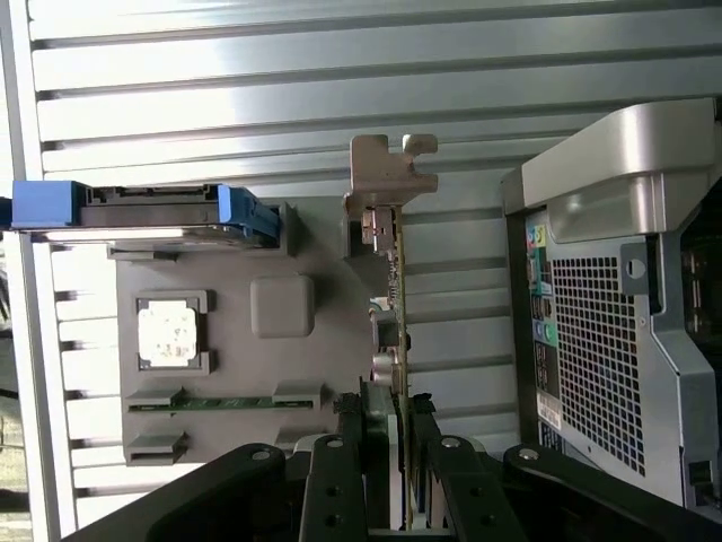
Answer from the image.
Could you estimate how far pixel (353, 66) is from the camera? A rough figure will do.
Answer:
In camera coordinates, pixel (353, 66) has a depth of 35 centimetres.
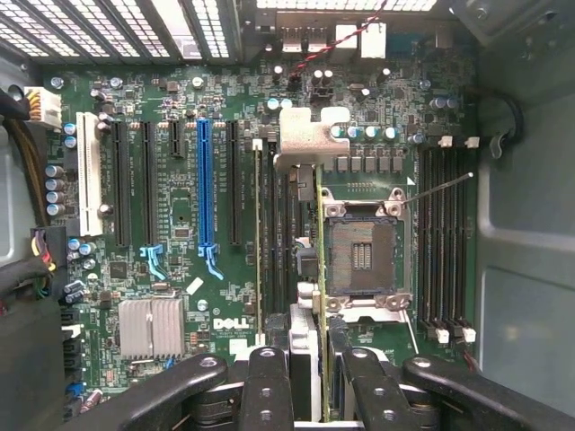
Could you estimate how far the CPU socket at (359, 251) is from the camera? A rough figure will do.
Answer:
In camera coordinates, the CPU socket at (359, 251) has a depth of 27 centimetres.
